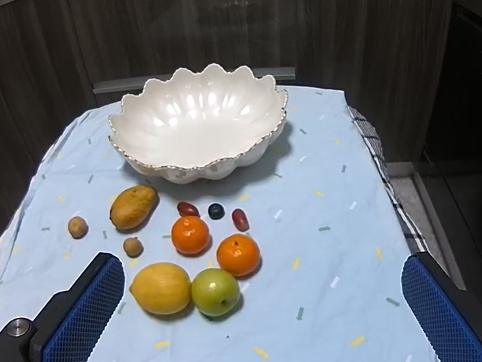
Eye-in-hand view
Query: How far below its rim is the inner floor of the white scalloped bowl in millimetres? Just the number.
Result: 60
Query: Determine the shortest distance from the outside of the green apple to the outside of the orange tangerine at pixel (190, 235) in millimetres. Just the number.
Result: 53
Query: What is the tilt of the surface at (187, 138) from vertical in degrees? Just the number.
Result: 87
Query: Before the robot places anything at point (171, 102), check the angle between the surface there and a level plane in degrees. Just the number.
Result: 46
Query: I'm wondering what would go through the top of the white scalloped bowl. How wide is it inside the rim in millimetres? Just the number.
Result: 270
